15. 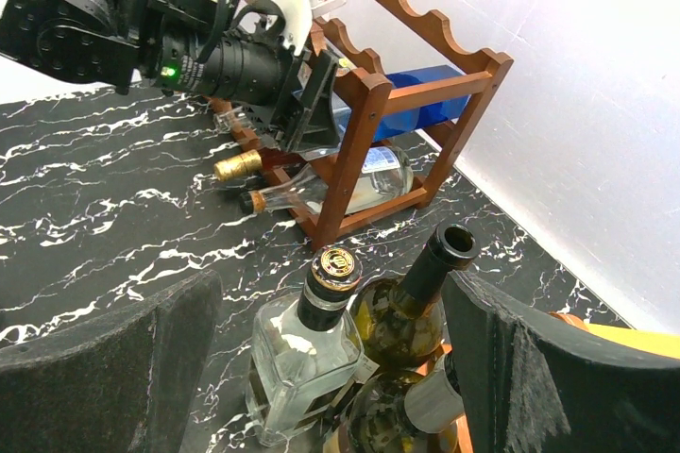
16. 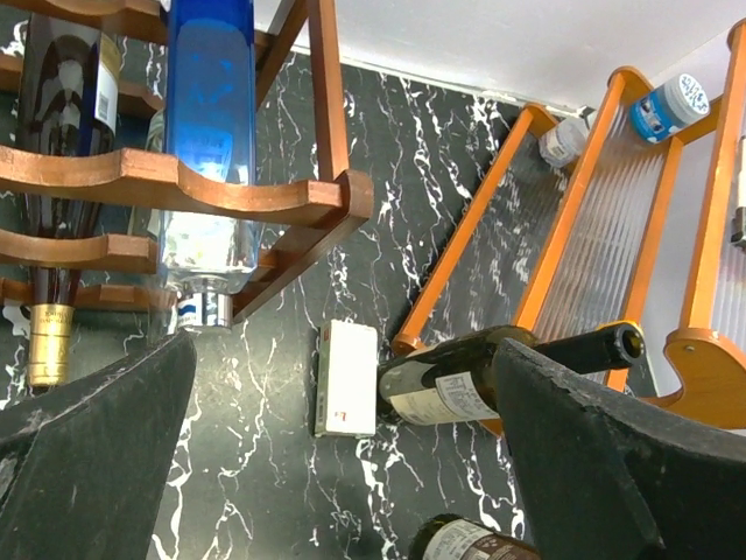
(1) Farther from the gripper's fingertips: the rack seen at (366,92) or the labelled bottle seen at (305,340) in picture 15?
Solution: the rack
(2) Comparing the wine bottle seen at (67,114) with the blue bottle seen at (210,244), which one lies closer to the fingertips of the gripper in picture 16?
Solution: the blue bottle
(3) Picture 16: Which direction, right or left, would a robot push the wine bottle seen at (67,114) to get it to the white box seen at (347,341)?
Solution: right
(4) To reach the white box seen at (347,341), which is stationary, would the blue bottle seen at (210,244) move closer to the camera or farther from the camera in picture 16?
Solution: farther
